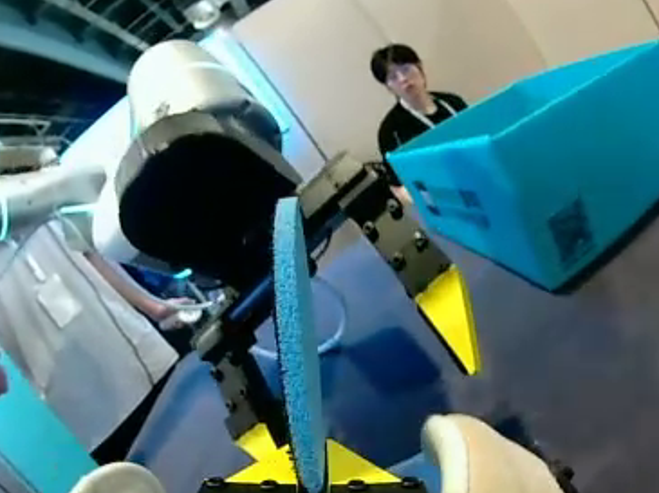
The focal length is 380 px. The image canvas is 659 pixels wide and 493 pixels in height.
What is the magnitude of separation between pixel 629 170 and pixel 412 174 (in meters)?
0.301

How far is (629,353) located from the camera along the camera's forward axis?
0.598ft

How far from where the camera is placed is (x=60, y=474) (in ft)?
5.346

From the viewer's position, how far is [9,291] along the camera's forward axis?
1.902 ft

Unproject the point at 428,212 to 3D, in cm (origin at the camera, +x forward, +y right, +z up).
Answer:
(55.6, 14.8, 5.4)

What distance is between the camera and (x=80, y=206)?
562 millimetres

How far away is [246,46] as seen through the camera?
1.790 meters

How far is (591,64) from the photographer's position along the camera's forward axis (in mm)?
384

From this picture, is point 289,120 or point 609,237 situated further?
point 289,120

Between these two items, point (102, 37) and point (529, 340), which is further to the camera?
point (102, 37)

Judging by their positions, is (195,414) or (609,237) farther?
(195,414)

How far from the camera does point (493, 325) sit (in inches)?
11.96

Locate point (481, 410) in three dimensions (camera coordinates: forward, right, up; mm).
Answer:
(229, 106, -109)

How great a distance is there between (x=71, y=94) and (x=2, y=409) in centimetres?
497.7

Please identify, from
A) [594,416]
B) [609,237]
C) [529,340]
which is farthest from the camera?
[609,237]

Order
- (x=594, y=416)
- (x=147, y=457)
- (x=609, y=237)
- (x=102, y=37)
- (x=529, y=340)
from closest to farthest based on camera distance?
(x=594, y=416) → (x=529, y=340) → (x=609, y=237) → (x=147, y=457) → (x=102, y=37)

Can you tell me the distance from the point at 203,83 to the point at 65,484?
2627mm

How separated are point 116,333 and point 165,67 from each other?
69.0cm

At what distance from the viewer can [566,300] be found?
0.269 meters

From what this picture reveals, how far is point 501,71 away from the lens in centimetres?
179.0

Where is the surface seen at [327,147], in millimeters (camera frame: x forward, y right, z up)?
(1914, -7, 513)

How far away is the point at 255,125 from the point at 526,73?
7.021ft

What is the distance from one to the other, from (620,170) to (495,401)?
23.8cm
